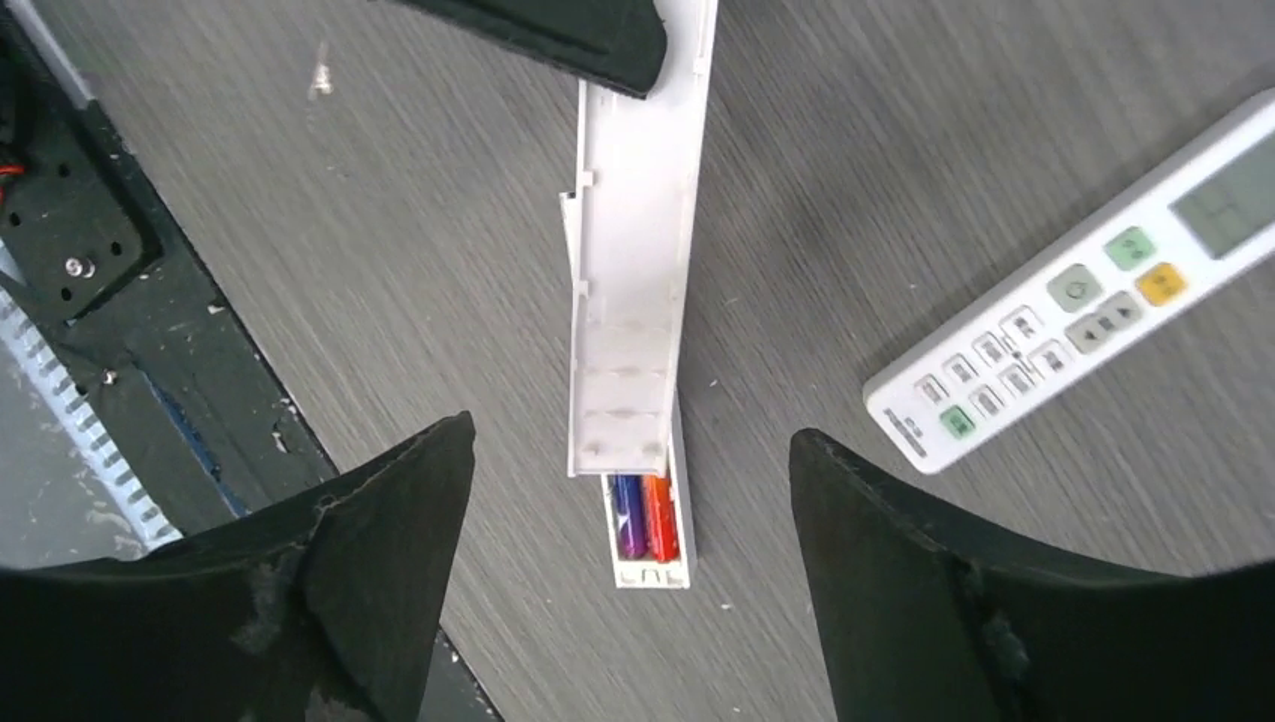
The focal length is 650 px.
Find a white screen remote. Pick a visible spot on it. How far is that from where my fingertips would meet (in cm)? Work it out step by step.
Where the fingertips would meet: pixel (627, 437), depth ≈ 14.9 cm
White screen remote: pixel (1179, 233), depth ≈ 18.8 cm
Ahead = object depth - fingertip depth = 18.8 - 14.9 = 3.9 cm
Right of the fingertips ≈ 16.0 cm
Down from the fingertips ≈ -5.5 cm
Straight-line distance = √(ahead² + right² + down²) = √(3.9² + 16.0² + (-5.5)²) = 17.4 cm
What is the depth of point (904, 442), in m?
0.218
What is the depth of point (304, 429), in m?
0.298
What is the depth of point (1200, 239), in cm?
18.7
